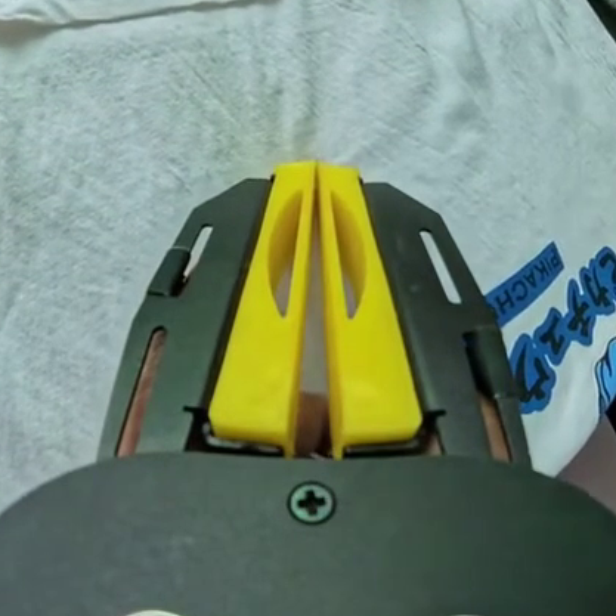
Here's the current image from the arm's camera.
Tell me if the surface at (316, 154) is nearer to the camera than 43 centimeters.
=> Yes.
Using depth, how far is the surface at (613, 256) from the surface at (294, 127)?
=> Approx. 29.9 centimeters.
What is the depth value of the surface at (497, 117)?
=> Approx. 28.4 centimeters.
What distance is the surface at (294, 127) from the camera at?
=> Approx. 21.7 centimeters.
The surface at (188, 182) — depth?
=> Approx. 18.7 centimeters.
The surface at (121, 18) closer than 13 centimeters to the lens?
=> No.
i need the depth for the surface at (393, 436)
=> Approx. 7.0 centimeters.
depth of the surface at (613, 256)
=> Approx. 31.0 centimeters.
